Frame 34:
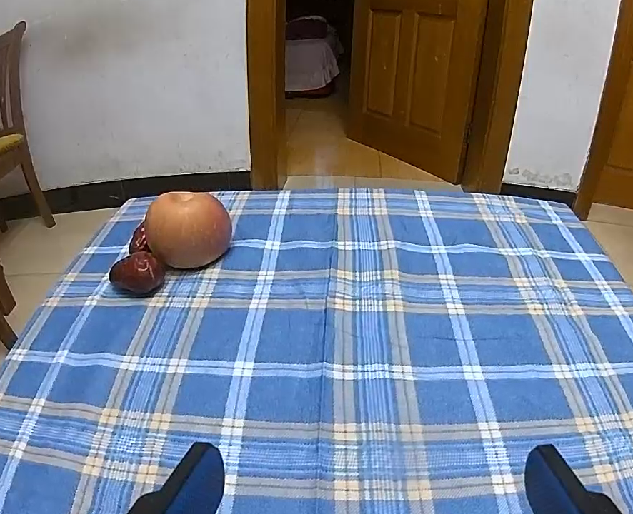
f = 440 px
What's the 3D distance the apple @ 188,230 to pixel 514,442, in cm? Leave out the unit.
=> 28.7
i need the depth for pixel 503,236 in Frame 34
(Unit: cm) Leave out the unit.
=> 41.2
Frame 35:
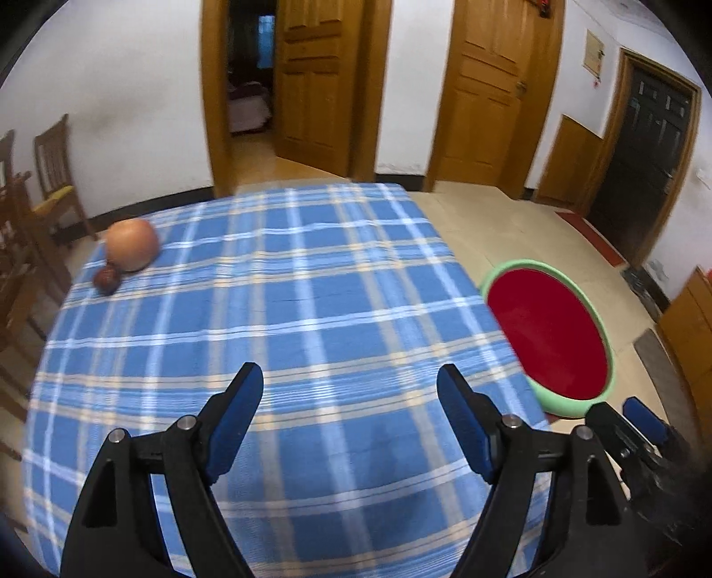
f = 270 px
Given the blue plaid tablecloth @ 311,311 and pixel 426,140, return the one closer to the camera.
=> blue plaid tablecloth @ 311,311
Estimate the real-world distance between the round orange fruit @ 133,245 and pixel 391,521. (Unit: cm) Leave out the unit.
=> 37.1
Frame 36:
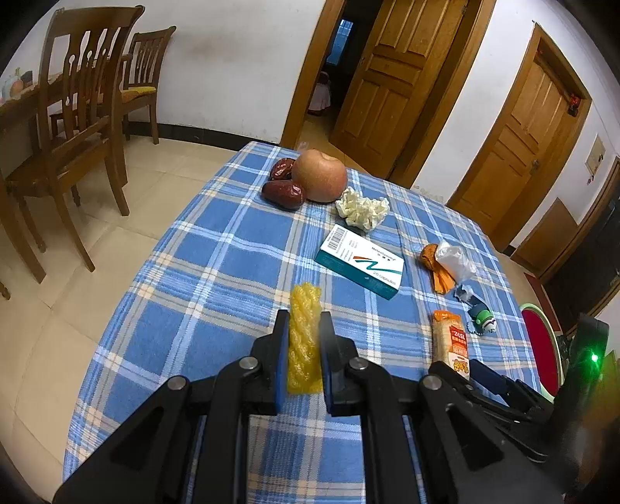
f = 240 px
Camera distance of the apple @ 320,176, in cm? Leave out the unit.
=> 28.0
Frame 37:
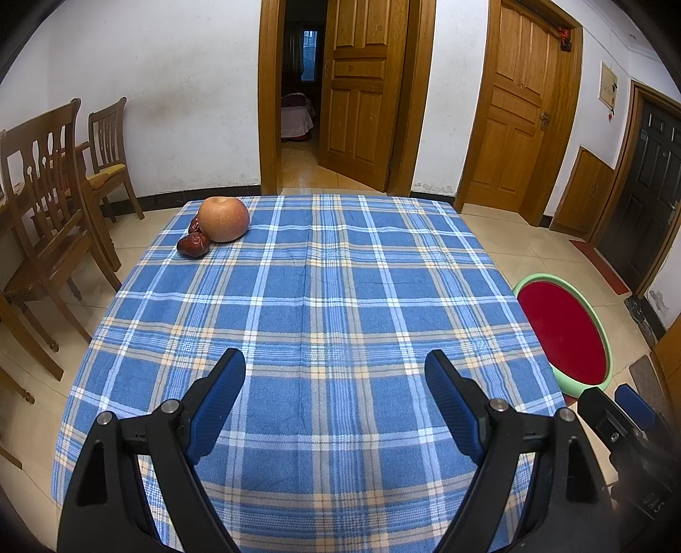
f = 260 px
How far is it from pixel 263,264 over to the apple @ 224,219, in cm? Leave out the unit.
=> 8.5
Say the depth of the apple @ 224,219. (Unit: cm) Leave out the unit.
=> 32.3
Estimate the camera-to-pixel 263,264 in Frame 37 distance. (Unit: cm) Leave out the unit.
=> 32.4
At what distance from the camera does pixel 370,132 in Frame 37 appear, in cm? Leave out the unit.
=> 170.2
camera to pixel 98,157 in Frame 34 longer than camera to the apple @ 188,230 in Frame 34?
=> Yes.
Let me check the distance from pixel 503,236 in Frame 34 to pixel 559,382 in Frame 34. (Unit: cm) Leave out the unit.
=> 19.1
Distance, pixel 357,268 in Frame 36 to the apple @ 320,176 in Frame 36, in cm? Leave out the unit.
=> 12.6
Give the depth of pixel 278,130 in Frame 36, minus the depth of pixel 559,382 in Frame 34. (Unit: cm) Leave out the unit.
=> 117.3
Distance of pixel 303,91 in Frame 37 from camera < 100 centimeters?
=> No.
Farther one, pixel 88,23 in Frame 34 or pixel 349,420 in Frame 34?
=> pixel 88,23 in Frame 34
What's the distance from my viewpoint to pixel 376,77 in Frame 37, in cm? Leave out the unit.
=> 140.4
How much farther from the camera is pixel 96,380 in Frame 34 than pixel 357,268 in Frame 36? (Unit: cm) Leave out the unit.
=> 4.8
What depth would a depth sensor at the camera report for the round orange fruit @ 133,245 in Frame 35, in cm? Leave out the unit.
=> 24.4
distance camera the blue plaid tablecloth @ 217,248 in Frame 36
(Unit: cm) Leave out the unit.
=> 21.8
